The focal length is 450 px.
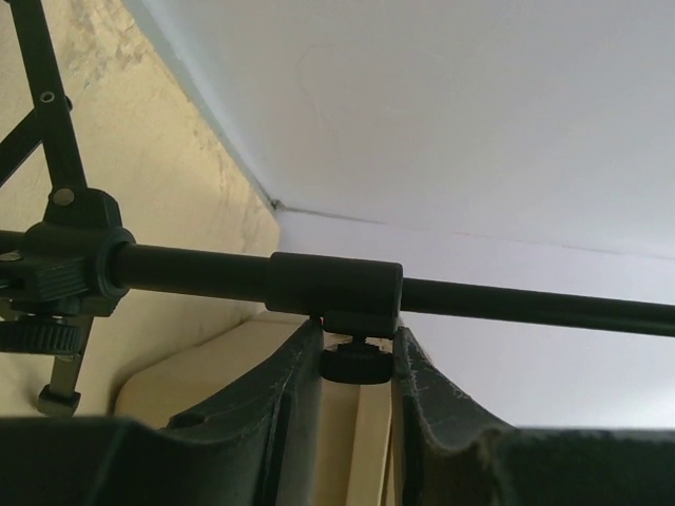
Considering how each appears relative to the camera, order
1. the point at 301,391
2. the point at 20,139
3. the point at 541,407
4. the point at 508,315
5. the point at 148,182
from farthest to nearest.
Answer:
the point at 541,407, the point at 148,182, the point at 20,139, the point at 508,315, the point at 301,391

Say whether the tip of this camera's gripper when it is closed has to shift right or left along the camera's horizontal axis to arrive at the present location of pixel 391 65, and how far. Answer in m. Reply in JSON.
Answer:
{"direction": "right", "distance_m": 0.033}

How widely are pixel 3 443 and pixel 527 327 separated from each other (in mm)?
864

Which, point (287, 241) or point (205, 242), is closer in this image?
point (205, 242)

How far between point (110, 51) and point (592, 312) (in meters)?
0.264

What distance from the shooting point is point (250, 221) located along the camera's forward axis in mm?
593

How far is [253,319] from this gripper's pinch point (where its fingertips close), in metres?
0.461

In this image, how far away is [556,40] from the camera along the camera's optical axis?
0.273 m

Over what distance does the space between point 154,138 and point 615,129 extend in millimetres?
361

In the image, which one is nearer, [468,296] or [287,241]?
[468,296]

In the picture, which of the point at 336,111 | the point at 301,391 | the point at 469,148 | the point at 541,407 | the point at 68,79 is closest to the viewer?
the point at 301,391

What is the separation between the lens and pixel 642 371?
781 millimetres

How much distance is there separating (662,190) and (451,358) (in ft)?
1.490

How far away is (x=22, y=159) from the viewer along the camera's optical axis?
0.170 m

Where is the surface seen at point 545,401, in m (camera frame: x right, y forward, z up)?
(0.381, 0.790, -0.271)

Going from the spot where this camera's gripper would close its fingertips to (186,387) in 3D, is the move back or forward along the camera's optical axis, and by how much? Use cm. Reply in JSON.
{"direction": "forward", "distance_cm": 13.8}

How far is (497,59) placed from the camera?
30.1 cm

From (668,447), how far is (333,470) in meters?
0.265

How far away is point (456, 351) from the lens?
0.806 metres

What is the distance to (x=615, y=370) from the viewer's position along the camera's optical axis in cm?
78.5

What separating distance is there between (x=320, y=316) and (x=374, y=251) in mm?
693

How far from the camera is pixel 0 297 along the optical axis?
0.135m

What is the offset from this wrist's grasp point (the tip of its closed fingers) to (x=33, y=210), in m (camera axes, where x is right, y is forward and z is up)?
(-0.140, 0.064, 0.044)

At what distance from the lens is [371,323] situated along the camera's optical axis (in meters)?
0.134

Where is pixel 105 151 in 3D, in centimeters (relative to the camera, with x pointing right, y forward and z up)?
(-12.5, 26.0, 5.5)

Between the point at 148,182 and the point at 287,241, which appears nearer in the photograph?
the point at 148,182

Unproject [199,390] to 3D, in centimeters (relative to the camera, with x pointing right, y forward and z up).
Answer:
(-8.4, 28.6, -8.5)
